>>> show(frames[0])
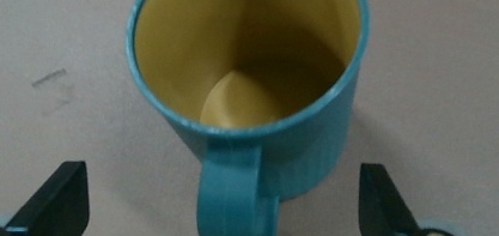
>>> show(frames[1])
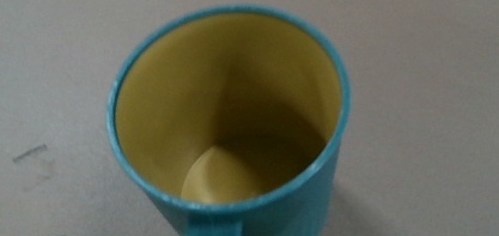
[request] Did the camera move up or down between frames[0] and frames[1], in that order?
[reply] Up.
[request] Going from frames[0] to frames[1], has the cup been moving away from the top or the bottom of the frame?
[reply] The top.
